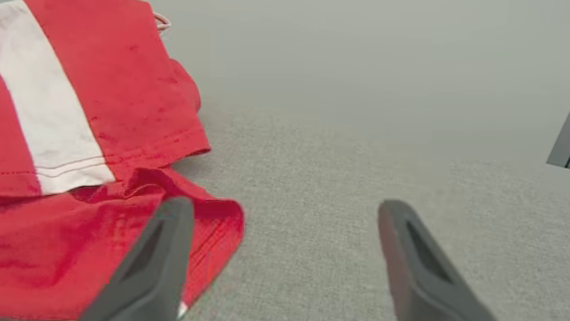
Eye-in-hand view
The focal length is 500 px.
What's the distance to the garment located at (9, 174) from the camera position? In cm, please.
26.9 cm
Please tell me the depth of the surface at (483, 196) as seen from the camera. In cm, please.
36.0 cm
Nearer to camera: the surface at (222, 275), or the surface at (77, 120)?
the surface at (222, 275)
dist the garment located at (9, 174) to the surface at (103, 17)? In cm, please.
13.7 cm
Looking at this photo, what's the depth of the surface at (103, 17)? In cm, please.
35.2 cm
